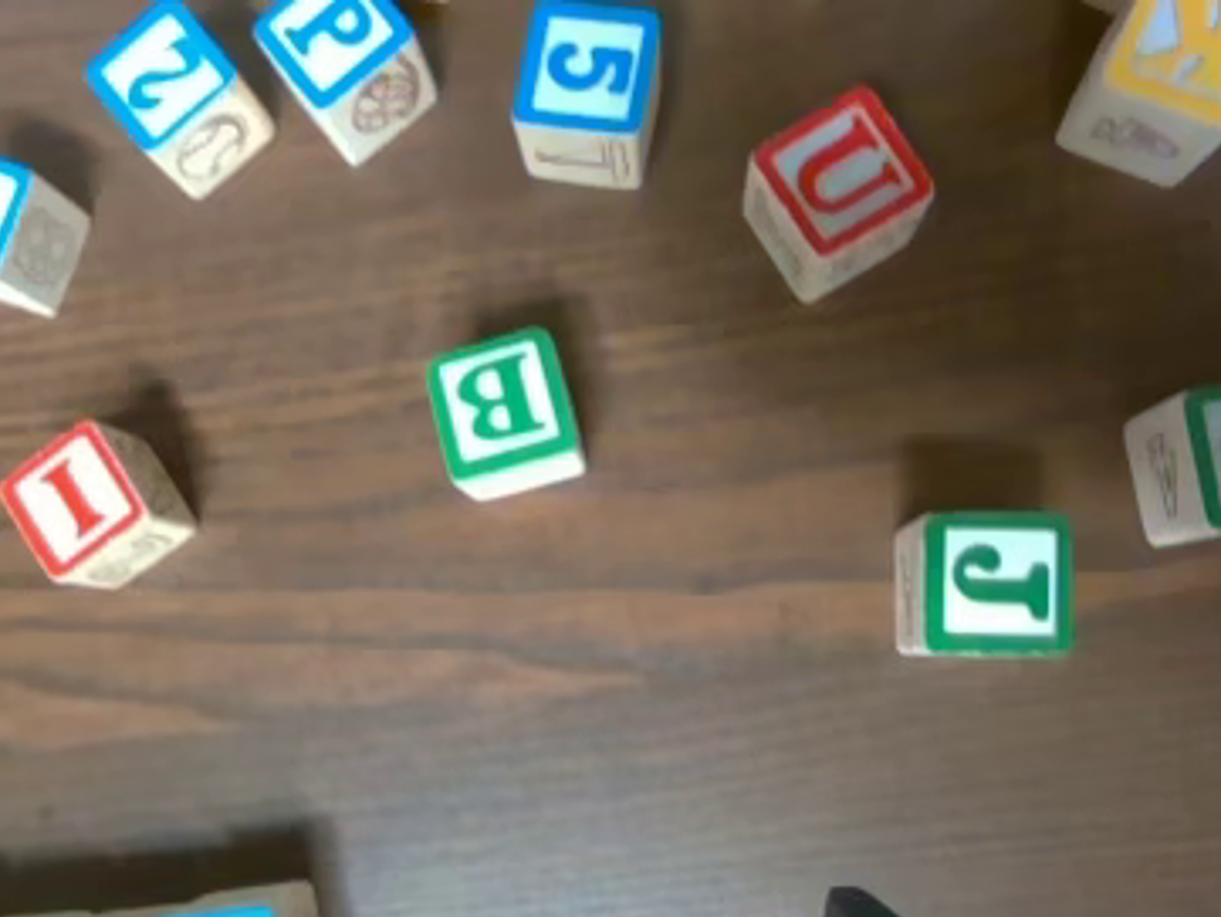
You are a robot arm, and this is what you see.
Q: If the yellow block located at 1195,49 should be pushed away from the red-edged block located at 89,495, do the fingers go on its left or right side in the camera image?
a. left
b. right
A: a
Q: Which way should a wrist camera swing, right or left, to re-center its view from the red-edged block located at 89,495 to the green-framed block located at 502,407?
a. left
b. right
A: b
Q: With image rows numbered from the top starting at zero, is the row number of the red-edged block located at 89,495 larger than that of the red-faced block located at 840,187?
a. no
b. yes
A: b
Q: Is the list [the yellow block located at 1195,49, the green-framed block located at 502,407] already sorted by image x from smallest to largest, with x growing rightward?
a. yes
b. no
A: b
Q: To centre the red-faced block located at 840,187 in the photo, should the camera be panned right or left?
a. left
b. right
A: b
